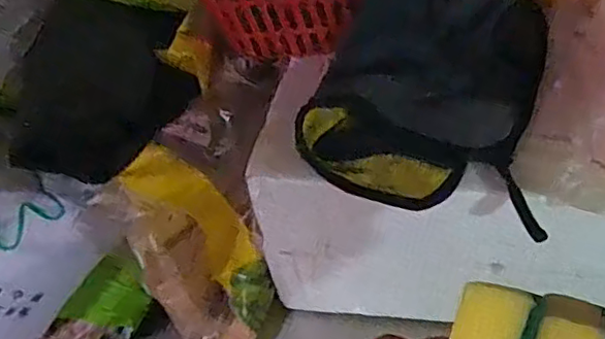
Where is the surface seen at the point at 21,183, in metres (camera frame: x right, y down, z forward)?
(-0.247, 0.014, 0.604)

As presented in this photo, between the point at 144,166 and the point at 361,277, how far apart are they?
0.604 ft

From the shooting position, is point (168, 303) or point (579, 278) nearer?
point (579, 278)

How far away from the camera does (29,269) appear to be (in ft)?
1.655

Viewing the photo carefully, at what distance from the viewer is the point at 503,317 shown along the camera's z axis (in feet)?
0.662

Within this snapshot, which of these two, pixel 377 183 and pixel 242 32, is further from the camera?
pixel 242 32

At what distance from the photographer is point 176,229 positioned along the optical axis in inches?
18.39

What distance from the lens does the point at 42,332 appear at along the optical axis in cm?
46.8

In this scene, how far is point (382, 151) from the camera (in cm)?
41.7

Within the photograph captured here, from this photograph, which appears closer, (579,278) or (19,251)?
(579,278)

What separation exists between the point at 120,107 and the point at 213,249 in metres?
0.170

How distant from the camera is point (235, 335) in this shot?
0.495 metres

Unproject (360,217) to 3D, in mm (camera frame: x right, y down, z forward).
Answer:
(42, 34, 434)

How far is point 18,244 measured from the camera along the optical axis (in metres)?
0.524

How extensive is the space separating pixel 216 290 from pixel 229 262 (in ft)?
0.079

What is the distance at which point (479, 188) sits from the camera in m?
0.383

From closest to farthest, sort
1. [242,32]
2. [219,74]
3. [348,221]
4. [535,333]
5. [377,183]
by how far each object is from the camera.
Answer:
[535,333]
[377,183]
[348,221]
[242,32]
[219,74]

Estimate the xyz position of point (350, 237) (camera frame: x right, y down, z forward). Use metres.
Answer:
(0.036, 0.050, 0.448)

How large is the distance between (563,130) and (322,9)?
197 mm

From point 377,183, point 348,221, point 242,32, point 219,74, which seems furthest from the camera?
point 219,74

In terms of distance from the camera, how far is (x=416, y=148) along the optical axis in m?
0.411

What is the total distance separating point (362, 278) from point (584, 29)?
24.2 cm

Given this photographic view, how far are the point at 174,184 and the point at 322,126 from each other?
13.4 cm
